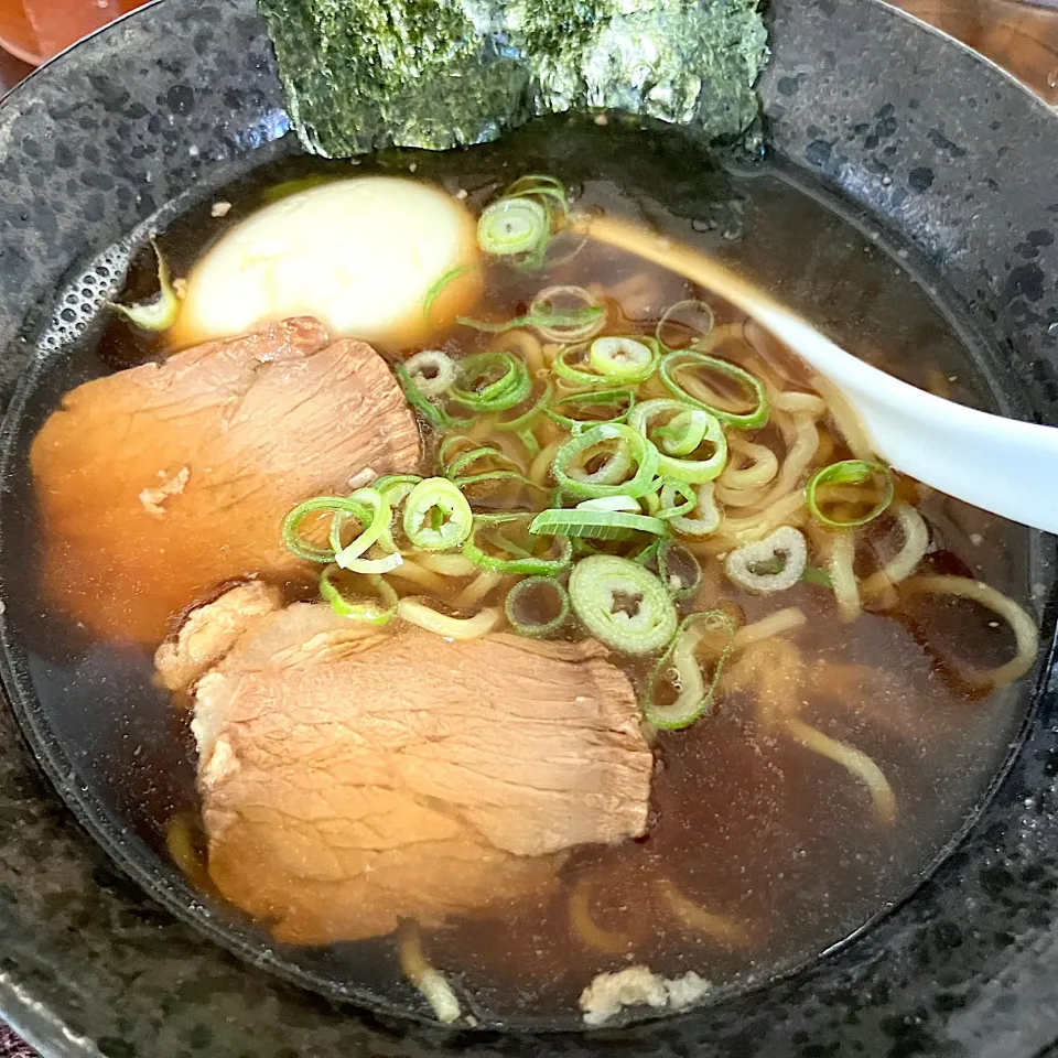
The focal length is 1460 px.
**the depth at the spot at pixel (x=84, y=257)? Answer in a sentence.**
The distance from the camera to the spot at pixel (x=84, y=257) is 0.271 metres.

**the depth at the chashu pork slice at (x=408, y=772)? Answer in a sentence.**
The distance from the camera to the chashu pork slice at (x=408, y=772) is 0.227 metres.

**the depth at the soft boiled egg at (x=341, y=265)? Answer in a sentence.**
The distance from the camera to the soft boiled egg at (x=341, y=265) is 0.268 metres.

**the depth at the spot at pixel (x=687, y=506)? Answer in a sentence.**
The distance from the camera to the spot at pixel (x=687, y=506) is 0.243 metres.

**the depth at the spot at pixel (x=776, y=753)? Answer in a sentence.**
The distance from the camera to the spot at pixel (x=776, y=753) is 0.231 metres.

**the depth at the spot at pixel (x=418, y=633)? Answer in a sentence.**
The distance from the camera to the spot at pixel (x=418, y=633) is 0.237 metres.

